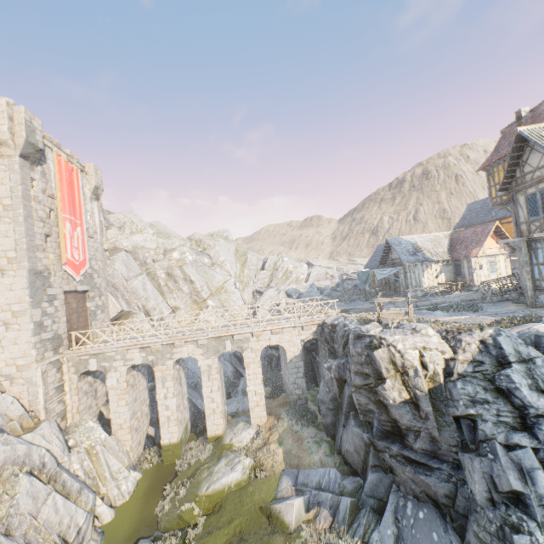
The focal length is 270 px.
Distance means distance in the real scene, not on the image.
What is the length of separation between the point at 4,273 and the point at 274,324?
1602 cm

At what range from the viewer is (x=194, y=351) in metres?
18.6

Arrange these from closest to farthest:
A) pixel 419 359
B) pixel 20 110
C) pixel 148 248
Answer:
1. pixel 419 359
2. pixel 20 110
3. pixel 148 248

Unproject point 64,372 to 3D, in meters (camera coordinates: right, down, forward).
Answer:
(-13.28, 6.43, 17.38)

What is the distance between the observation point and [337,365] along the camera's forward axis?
15.5 meters

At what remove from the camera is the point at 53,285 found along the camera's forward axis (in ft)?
56.9

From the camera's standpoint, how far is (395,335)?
11.8 meters

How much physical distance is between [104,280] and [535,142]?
3083cm

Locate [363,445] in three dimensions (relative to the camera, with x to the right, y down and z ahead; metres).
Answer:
(4.24, 8.07, 12.62)

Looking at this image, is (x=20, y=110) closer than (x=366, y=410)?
No

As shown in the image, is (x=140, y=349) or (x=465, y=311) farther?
(x=140, y=349)

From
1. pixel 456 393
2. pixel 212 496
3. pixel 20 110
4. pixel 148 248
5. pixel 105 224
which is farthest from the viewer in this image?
pixel 148 248

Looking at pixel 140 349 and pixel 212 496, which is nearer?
pixel 212 496

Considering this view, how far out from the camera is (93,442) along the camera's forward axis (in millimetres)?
16250

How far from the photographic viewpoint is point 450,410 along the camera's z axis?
9.66 m

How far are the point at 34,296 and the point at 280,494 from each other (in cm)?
1705

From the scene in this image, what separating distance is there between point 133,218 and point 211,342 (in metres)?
26.5

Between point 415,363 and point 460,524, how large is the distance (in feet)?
17.0

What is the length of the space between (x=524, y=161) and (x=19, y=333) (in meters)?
30.1

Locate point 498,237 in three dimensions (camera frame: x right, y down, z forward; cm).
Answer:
(2193, -333, 2633)

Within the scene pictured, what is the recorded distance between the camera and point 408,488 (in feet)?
35.4

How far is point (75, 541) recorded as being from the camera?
39.1 ft

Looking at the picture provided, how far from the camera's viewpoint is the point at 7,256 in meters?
15.2
